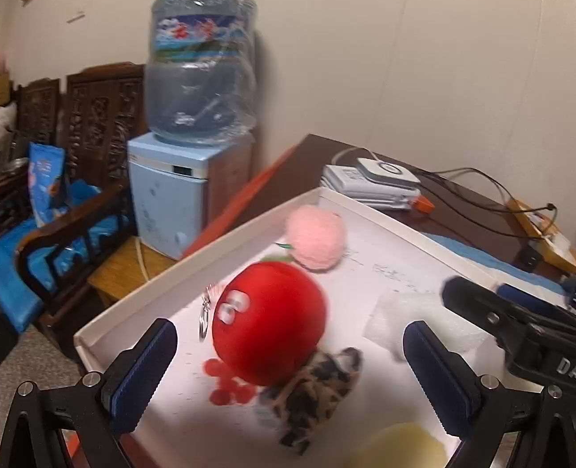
Prompt: Depth of the point at column 332, row 148 from the viewer? Reply in plain English.
Response: 63.3 cm from the camera.

Prompt: how far past the point at column 284, row 306 is the point at column 422, row 58, depth-wise
Reply in plain English.
Response: Close to 39.7 cm.

Prompt: Length of the straight line joining the point at column 332, row 148 and the point at column 418, row 128? Reply in plain English.
Response: It's about 25.3 cm.

